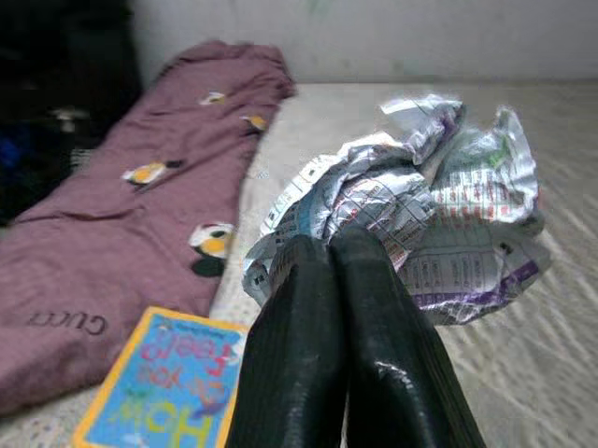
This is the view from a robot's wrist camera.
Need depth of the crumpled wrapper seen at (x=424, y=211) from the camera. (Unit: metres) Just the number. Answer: 0.121
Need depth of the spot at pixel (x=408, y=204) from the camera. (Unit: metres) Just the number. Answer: 0.120
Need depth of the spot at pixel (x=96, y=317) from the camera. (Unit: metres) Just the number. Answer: 0.471
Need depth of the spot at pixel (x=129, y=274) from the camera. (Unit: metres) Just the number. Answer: 0.580
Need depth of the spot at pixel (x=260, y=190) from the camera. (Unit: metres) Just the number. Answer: 0.811
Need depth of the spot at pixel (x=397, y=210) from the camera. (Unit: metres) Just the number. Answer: 0.119
